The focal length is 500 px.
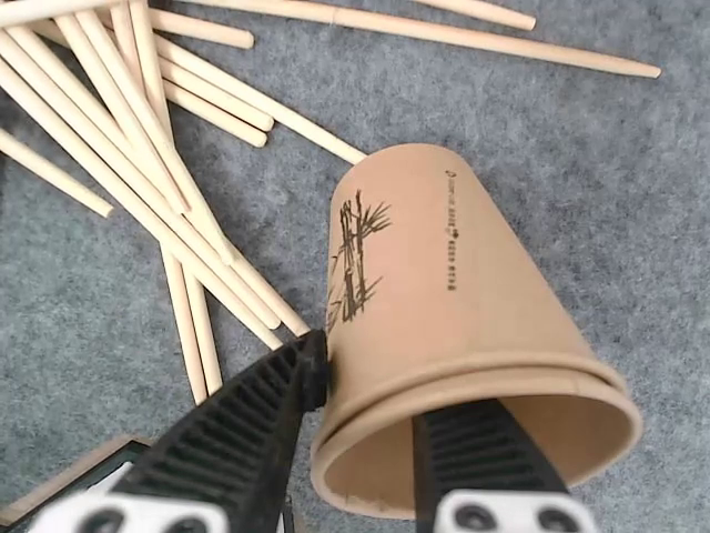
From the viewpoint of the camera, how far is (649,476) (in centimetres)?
23.5

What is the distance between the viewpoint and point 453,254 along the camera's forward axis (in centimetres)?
12.2

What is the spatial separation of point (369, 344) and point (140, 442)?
132 millimetres

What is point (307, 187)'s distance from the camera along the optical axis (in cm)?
18.7

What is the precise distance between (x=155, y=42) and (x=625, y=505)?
0.276 metres

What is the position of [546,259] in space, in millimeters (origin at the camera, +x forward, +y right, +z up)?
(207, 75, 3)

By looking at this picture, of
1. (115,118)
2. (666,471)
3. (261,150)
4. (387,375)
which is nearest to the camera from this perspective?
(387,375)

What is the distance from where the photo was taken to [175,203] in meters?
0.170

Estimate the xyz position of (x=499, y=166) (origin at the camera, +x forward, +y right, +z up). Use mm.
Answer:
(197, 53, 40)

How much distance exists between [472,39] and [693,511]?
24.3cm

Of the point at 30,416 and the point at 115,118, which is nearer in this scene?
the point at 115,118

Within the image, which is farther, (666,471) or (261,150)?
(666,471)

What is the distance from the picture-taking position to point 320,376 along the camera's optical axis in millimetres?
114

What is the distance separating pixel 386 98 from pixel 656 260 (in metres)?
0.134

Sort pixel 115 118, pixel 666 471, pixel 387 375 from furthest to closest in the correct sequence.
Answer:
pixel 666 471
pixel 115 118
pixel 387 375

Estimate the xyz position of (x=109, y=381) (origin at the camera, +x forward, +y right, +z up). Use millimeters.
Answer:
(188, -96, -43)

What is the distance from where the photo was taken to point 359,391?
0.341 feet

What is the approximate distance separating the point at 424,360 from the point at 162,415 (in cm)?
13.6

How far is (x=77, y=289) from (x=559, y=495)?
171 mm

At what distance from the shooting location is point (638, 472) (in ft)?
0.765

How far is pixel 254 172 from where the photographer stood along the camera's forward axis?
0.600ft

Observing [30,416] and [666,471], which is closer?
[30,416]

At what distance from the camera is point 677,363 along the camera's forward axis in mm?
226
